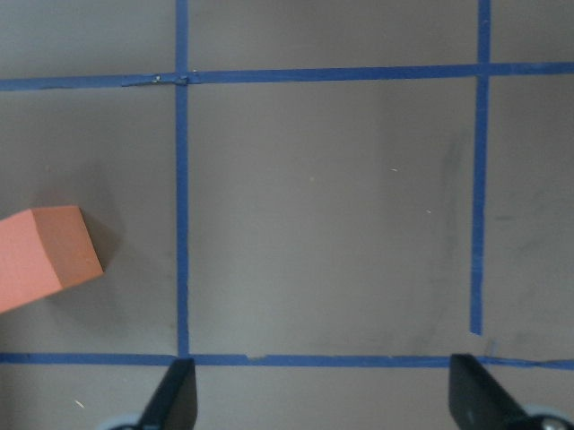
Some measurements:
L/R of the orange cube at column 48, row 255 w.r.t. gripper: left
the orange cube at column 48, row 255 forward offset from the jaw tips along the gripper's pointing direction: 138mm
